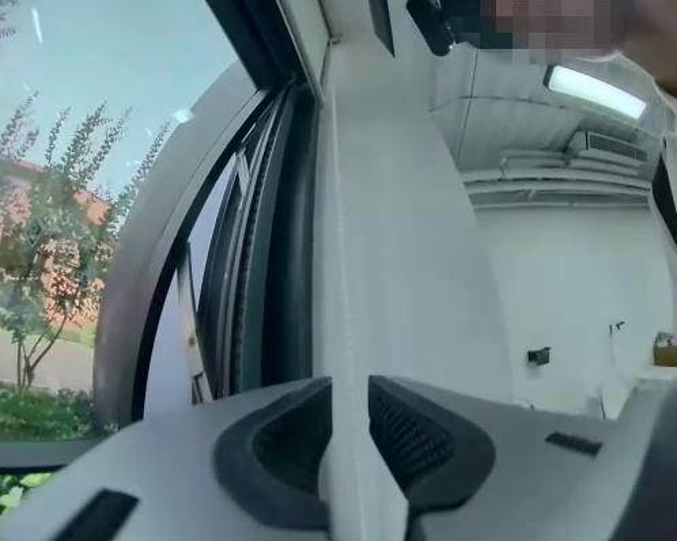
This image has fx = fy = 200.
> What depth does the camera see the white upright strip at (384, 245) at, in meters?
around 0.262 meters
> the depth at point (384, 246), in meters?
around 0.261 meters
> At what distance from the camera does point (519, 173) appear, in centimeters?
around 133.1 centimeters
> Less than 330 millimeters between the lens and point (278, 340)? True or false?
true
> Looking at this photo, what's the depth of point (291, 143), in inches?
around 13.0 inches
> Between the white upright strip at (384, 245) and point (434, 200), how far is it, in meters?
around 0.098 meters
